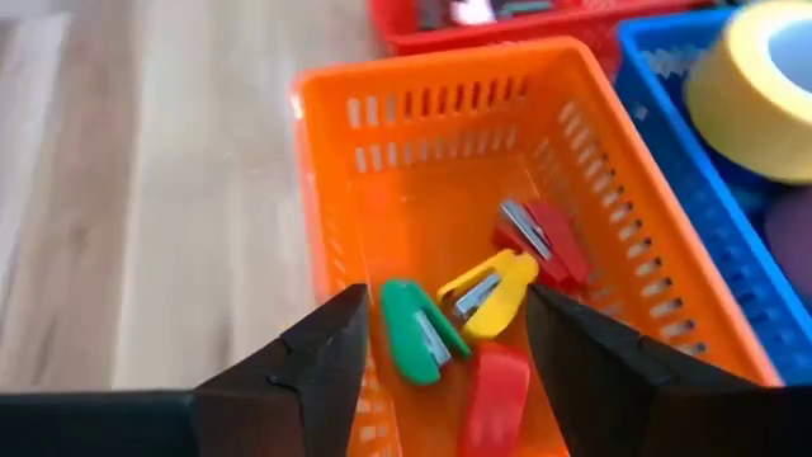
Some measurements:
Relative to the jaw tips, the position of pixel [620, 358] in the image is lower.
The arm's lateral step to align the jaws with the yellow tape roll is 9.7cm to the right.
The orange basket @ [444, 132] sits 9.5cm from the gripper's fingertips.
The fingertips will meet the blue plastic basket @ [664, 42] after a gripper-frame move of 9.3cm to the right, 6.9cm up and 9.0cm forward.
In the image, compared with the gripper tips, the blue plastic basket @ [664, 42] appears higher.
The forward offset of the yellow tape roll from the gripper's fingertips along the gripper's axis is 4.3cm.
